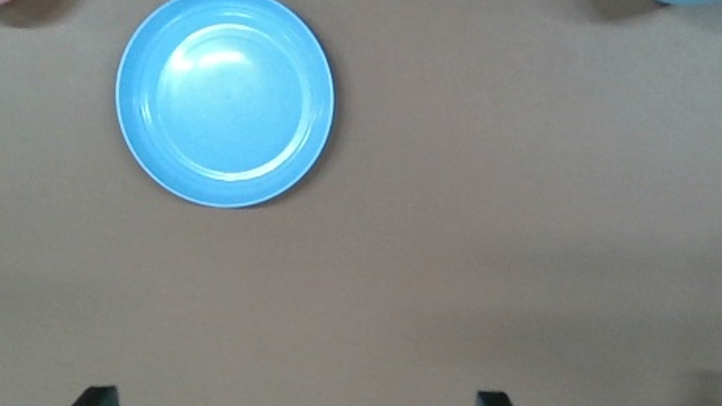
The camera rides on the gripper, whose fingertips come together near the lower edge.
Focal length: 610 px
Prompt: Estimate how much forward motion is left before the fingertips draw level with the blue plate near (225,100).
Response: Approximately 42 cm.

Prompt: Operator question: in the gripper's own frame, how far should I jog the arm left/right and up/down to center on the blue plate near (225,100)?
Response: 9 cm to the left, then 9 cm up.

